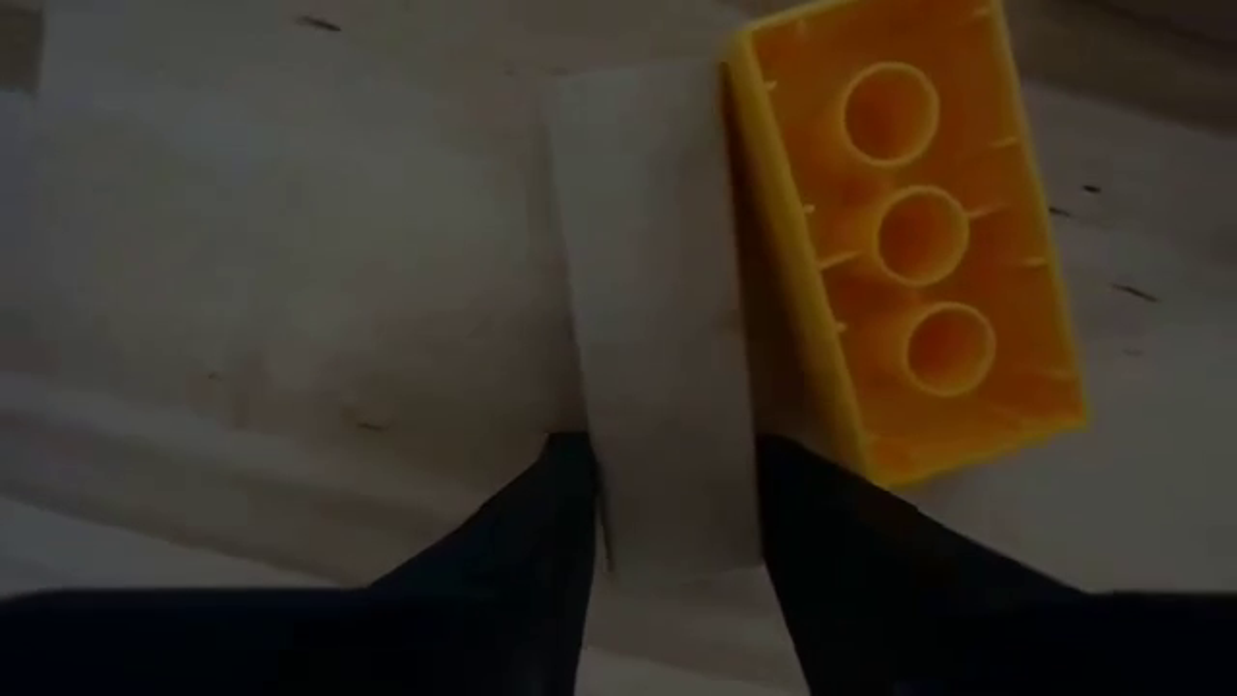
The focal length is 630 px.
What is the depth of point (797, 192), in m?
0.083
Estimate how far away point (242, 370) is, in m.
0.107
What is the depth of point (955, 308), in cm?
8.3
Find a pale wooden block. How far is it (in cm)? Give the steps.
Pixel: (638, 132)
Edges: (630, 71), (681, 577)
Size in pixels = √((681 - 630)² + (577 - 71)²) = 509 px
Actual size ≈ 7.5 cm
Distance = focal length × actual size / size in pixels = 630 × 7.5 / 509 = 9.3 cm
